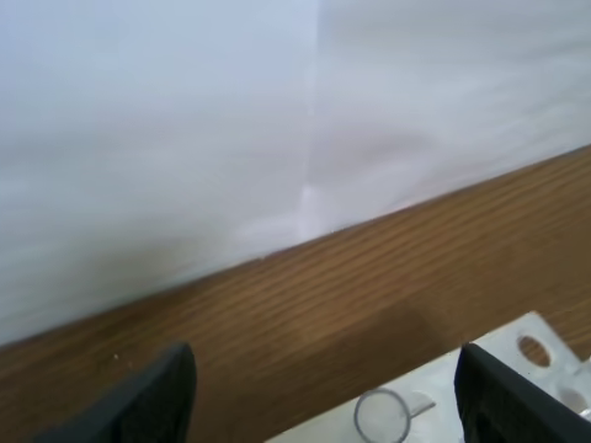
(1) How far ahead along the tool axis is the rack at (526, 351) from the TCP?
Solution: 6.8 cm
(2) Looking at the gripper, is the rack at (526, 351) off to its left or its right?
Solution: right
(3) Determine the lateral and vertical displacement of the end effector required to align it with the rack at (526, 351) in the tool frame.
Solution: right: 8.7 cm, down: 5.6 cm
